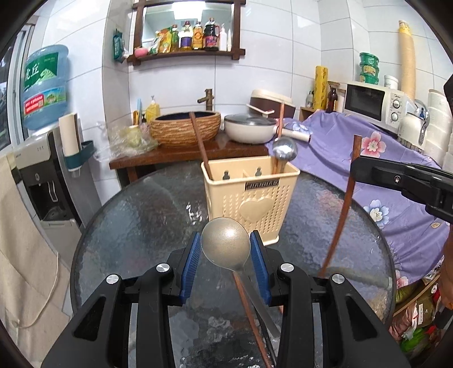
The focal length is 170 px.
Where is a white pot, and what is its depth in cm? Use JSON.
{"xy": [249, 127], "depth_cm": 77.8}
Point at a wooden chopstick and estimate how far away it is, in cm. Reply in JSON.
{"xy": [202, 144], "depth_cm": 25.9}
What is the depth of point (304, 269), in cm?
27.1
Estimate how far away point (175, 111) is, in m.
1.058
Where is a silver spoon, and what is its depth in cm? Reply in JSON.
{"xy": [225, 245], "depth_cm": 12.0}
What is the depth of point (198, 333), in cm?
17.9
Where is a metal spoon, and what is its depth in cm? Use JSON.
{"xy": [284, 150], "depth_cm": 28.2}
